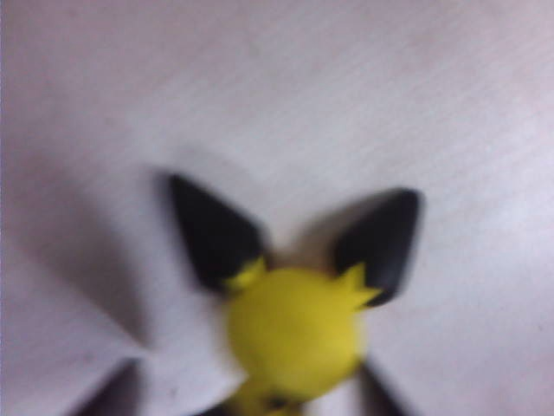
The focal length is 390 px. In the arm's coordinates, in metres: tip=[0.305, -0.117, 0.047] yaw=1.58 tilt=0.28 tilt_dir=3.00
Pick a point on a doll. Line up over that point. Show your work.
Doll: pixel (294, 333)
Spot straight below the gripper: (245, 366)
Gap right in the image ≈ 0.011 m
Gap up in the image ≈ 0.014 m
Image right, in the arm's axes = (cos(yaw), sin(yaw)) = (cos(1.58), sin(1.58)) = (-0.009, 1.000)
Image up, in the arm's axes = (-sin(yaw), cos(yaw)) = (-1.000, -0.009)
Move = gap right × image right + gap up × image up = 0.011 × (-0.009, 1.000) + 0.014 × (-1.000, -0.009) = (-0.014, 0.011) m
New position = tip + move = (0.305, -0.117) + (-0.014, 0.011) = (0.291, -0.106) m
Length of the move = √((-0.014)² + 0.011²) = 0.018 m
Lined up before moving (within 0.02 m)? 0.018 < 0.02, so yes
